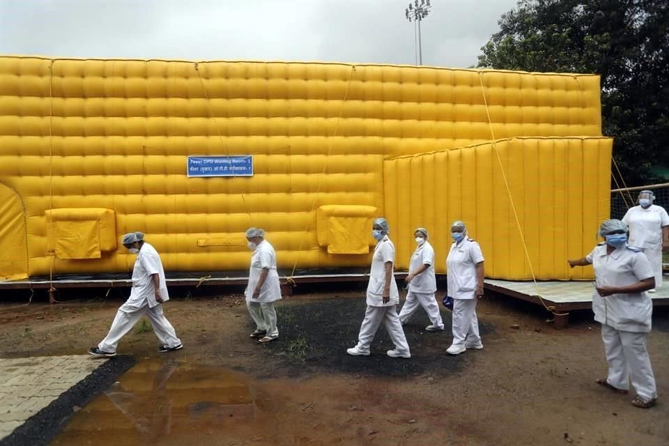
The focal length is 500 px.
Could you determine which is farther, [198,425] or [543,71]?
[543,71]

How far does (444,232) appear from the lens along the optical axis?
9.30 m

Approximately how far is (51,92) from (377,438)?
901 centimetres

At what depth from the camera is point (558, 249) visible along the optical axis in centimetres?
817

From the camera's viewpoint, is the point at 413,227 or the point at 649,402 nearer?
the point at 649,402

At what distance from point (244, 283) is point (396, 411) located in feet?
19.3

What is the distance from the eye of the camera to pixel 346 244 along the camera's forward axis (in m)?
9.77

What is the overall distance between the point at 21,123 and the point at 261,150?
4501 millimetres

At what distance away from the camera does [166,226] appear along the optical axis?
9750mm

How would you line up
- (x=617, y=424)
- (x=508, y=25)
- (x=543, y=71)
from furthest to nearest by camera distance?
(x=508, y=25) → (x=543, y=71) → (x=617, y=424)

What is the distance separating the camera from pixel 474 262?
5.84 metres

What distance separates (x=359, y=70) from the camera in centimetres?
1007

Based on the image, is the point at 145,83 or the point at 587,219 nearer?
the point at 587,219

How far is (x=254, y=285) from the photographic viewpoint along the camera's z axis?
665cm

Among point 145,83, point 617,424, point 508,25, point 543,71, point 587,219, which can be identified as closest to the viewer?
point 617,424

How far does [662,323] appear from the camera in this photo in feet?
23.0

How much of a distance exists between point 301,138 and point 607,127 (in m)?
12.4

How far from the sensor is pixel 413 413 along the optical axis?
14.1 feet

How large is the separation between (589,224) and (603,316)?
13.6 ft

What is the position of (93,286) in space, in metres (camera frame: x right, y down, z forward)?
(-4.58, 1.20, 9.49)

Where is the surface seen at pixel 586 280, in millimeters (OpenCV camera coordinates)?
(4209, 961, 8367)

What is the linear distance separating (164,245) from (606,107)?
15.9 meters

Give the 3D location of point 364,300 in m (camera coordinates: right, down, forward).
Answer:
(0.54, 1.39, 8.98)
